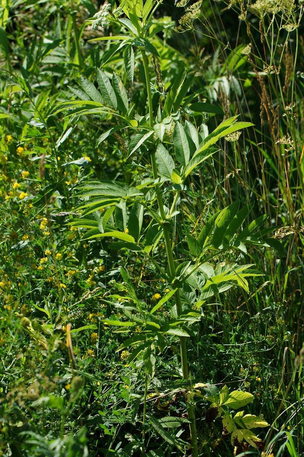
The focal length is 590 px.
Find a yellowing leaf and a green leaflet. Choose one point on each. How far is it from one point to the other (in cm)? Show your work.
Yellowing leaf: pixel (237, 399), depth ≈ 125.2 cm
Green leaflet: pixel (221, 133), depth ≈ 114.0 cm
Gap across the image ≈ 54.9 cm
Depth gap = 125.2 - 114.0 = 11.2 cm
Total distance = √(gap across the image² + depth gap²) = √(54.9² + 11.2²) = 56.0 cm
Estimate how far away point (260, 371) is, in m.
1.395
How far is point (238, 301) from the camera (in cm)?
157.1
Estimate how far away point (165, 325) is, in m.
1.160
